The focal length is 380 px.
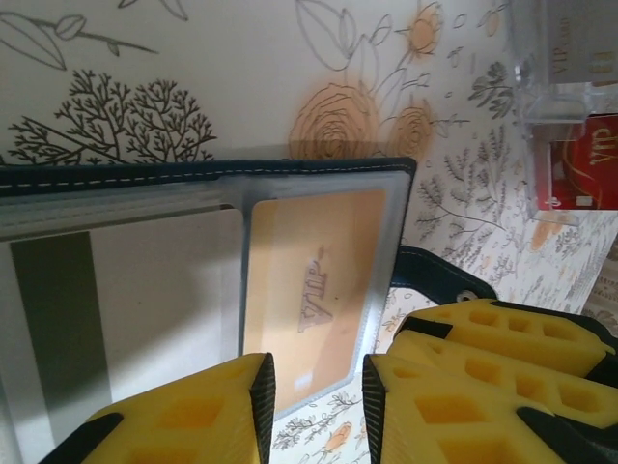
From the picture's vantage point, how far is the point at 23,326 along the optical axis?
0.076m

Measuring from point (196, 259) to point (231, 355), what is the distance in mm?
37

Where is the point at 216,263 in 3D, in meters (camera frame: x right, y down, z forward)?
(-0.026, 0.008, 0.101)

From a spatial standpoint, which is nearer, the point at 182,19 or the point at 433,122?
the point at 182,19

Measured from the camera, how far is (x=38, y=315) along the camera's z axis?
7.7 centimetres

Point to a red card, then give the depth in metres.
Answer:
(579,164), 0.226 metres

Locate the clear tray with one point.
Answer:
(541, 97)

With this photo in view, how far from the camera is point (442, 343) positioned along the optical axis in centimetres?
11.9

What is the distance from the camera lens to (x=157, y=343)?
97 millimetres

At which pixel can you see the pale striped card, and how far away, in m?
(126, 309), 0.089 m

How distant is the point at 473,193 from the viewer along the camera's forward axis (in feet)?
0.675

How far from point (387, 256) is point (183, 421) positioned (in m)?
0.104

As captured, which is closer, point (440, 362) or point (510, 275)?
point (440, 362)

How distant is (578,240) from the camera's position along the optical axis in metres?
0.408

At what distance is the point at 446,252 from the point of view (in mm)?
210

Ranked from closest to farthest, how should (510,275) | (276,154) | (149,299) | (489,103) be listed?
(149,299) → (276,154) → (489,103) → (510,275)

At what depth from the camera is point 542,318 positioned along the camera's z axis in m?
0.133

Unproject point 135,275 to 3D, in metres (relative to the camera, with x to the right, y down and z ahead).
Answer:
(-0.041, 0.010, 0.088)

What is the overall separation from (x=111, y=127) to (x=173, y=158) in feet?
0.051

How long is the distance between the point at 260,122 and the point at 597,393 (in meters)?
0.117
